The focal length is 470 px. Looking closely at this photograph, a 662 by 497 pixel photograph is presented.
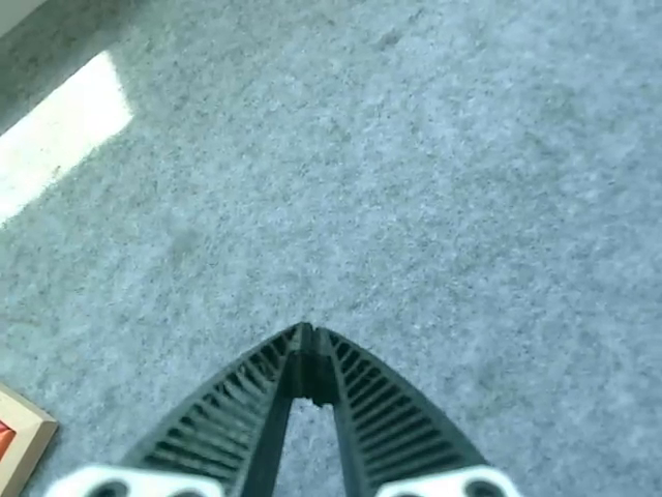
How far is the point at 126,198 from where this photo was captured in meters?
0.238

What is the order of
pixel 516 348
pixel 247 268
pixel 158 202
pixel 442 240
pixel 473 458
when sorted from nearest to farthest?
1. pixel 473 458
2. pixel 516 348
3. pixel 442 240
4. pixel 247 268
5. pixel 158 202

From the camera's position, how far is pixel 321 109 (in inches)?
8.87

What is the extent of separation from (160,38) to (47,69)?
9.0cm

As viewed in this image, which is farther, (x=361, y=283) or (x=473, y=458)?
(x=361, y=283)

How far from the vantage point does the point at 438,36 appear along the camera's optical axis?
22.3 centimetres

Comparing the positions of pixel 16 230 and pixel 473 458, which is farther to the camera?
pixel 16 230

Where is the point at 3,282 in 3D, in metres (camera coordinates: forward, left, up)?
(0.240, 0.174, -0.017)

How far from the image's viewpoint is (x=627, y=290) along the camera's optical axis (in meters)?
0.154

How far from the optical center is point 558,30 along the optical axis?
0.203 metres

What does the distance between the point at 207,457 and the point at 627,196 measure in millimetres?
159

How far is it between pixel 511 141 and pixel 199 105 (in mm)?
163

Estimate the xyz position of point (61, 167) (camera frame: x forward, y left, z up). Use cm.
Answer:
(26.5, 15.9, 4.6)

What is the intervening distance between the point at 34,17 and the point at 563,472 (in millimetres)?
438

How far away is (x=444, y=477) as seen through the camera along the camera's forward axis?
7.7 cm

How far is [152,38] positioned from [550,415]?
296 millimetres

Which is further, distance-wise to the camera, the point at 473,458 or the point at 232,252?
the point at 232,252

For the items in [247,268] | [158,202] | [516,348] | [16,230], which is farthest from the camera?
[16,230]

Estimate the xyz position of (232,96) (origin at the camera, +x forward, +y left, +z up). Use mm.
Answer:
(247, 58, 80)

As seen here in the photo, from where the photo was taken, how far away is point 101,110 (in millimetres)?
276

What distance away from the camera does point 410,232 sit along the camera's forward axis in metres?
0.183

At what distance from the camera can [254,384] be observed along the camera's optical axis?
0.102 metres

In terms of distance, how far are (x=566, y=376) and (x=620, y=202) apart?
6.5 centimetres
